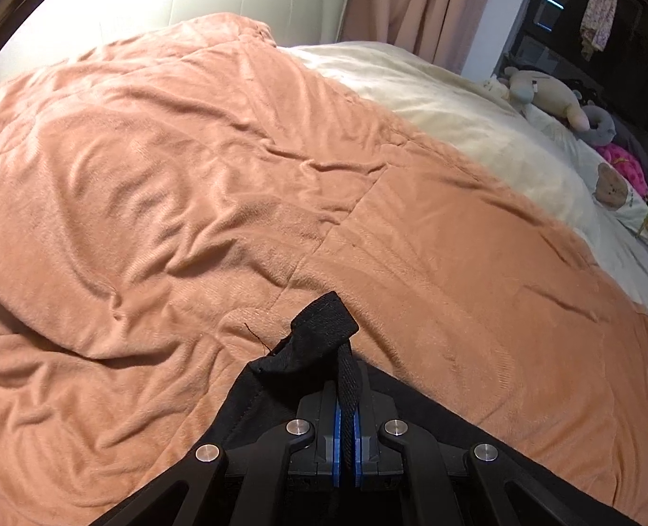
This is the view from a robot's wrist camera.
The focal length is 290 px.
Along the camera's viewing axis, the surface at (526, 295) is 0.26m out.
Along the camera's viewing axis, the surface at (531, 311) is 0.24m out.
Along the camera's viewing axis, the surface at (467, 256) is 0.28m out.
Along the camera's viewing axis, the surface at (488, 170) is 0.41m out.
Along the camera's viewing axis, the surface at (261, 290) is 0.21m out.
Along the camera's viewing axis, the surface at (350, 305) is 0.20m out.
